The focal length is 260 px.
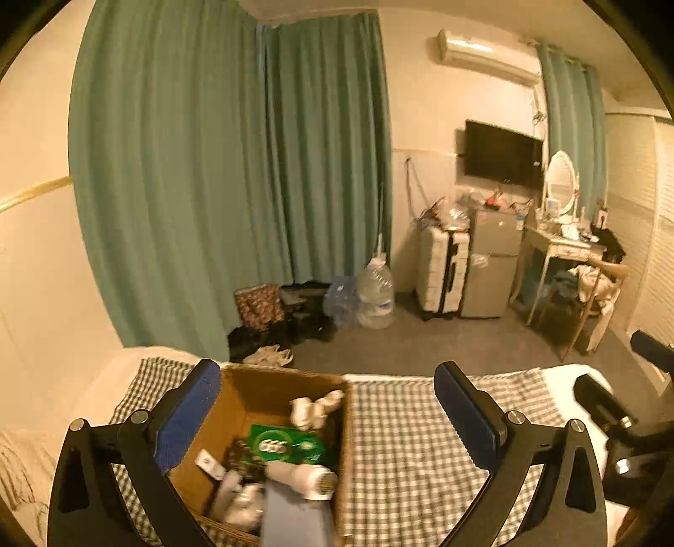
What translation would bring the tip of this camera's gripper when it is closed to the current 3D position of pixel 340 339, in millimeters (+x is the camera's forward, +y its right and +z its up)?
(1455, 84, -287)

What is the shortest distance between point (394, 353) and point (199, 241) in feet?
3.97

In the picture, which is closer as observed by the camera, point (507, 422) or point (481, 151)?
point (507, 422)

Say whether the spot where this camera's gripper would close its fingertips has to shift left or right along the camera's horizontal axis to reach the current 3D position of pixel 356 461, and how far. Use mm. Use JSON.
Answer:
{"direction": "right", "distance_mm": 52}

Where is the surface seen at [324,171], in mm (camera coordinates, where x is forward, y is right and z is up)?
(1795, -12, 864)

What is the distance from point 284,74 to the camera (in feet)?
4.72

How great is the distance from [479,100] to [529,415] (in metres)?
1.97

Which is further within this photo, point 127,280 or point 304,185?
point 304,185

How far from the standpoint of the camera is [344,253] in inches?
81.81

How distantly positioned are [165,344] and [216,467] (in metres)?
0.73

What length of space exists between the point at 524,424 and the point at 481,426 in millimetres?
16

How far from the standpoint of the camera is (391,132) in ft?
5.09

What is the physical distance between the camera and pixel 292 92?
1.53m

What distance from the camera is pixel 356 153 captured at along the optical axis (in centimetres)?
168.4

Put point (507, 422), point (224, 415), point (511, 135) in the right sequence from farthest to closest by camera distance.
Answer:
point (511, 135) > point (224, 415) > point (507, 422)

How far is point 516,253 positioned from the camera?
1375 millimetres

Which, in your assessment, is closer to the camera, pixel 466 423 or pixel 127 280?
pixel 466 423

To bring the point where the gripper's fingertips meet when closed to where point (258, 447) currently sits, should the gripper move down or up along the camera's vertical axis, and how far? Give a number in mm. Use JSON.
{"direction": "down", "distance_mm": 216}

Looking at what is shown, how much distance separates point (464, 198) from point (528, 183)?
579mm

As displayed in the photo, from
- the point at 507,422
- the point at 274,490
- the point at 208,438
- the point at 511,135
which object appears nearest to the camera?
the point at 507,422

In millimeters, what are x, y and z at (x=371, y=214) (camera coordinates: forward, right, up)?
(1877, 340, 554)

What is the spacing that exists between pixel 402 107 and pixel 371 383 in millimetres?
1796

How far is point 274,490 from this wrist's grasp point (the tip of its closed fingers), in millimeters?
269

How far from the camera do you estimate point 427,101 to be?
137.5cm

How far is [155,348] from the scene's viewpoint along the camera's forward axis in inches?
24.52

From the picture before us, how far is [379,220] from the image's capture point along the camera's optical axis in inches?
74.21

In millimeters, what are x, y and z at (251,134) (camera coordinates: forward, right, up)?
(1474, -508, 1036)
